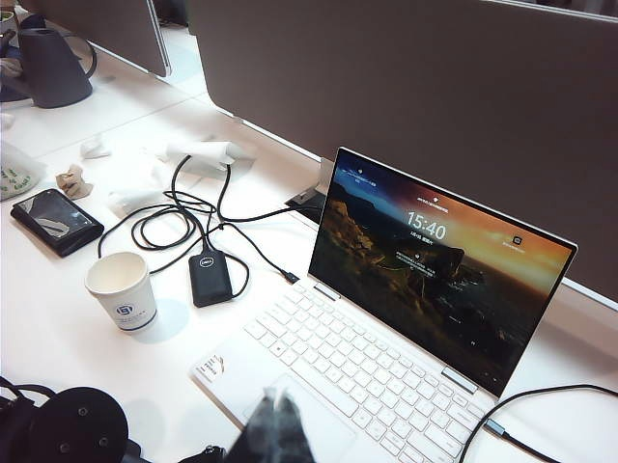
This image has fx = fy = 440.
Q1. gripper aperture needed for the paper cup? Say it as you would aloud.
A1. seven centimetres

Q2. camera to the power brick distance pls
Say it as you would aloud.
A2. sixty-three centimetres

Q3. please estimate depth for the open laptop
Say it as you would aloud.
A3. fifty-three centimetres

